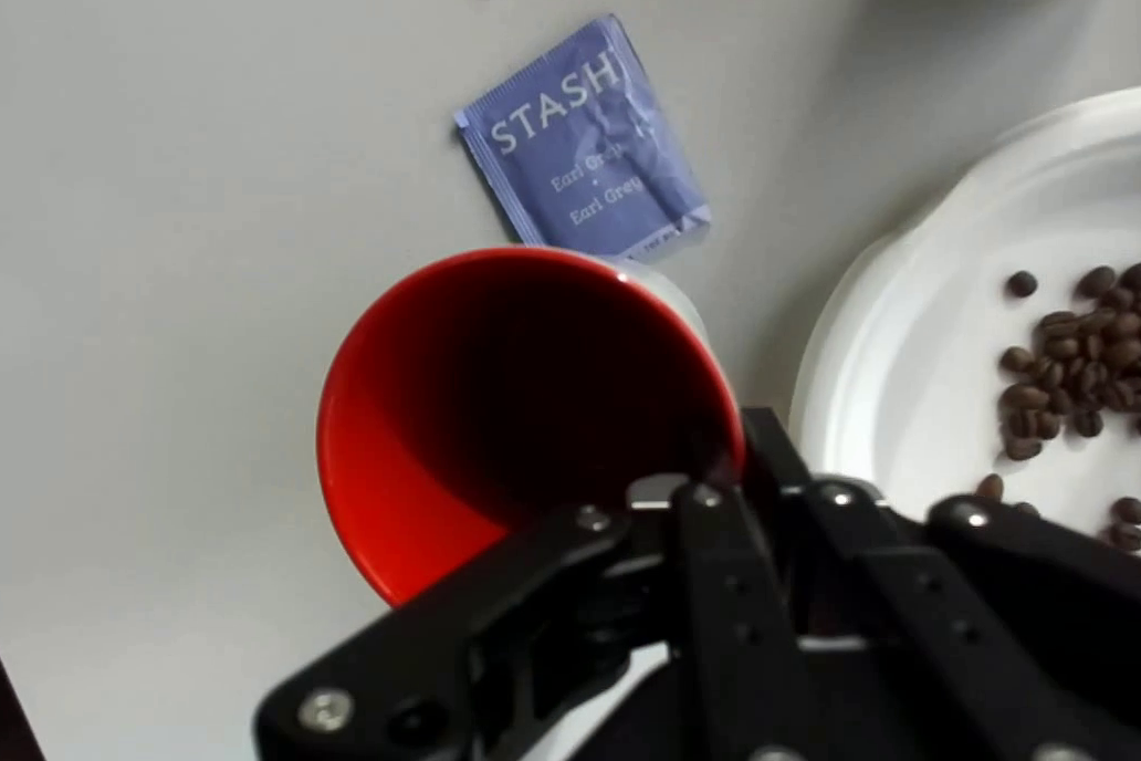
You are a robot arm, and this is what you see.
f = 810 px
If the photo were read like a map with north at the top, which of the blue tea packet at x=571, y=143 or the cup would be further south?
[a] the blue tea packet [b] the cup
b
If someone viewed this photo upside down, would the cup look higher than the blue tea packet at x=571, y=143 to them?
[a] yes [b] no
a
